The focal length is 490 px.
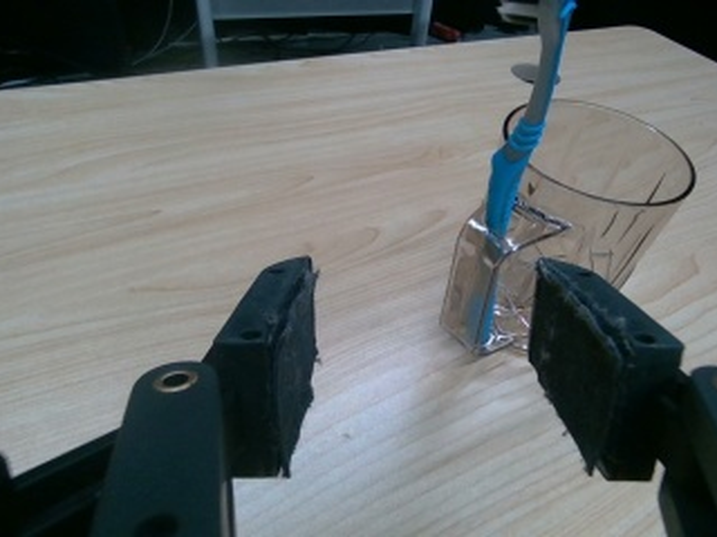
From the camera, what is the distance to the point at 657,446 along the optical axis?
0.071 m

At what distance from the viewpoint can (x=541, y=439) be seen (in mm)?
211

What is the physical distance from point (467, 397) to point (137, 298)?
0.554 ft

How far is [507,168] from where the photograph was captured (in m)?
0.156

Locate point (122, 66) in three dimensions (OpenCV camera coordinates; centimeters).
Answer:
(-67.7, -58.2, 140.4)

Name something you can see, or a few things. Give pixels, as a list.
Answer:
- small clear holder (496,278)

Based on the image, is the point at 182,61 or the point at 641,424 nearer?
the point at 641,424

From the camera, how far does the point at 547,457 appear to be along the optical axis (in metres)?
0.206

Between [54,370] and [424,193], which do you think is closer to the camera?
[54,370]

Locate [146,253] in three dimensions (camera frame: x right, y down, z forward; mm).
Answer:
(-116, -8, 269)

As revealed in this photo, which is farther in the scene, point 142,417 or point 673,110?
point 673,110

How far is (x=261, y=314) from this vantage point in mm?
81

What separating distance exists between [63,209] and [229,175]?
0.098 m

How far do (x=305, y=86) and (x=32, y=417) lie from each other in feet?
1.040

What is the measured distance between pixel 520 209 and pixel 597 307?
4.33 inches

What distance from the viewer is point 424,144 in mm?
370

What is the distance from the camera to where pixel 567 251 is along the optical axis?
0.188 metres

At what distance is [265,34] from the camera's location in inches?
74.97
